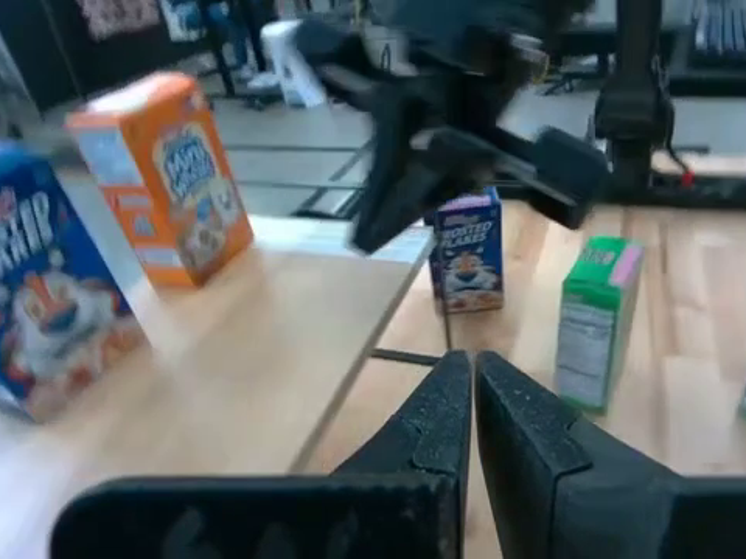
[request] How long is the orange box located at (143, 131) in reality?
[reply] I make the orange box located at (143, 131) about 12.7 centimeters.
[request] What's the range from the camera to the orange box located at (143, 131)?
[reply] I'd estimate 29.2 centimeters.
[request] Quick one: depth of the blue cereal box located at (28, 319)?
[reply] Depth: 24.2 centimeters.
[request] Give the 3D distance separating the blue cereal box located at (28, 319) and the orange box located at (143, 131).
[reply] It's about 12.1 centimeters.
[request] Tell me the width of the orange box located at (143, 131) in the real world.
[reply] It's about 8.0 centimeters across.
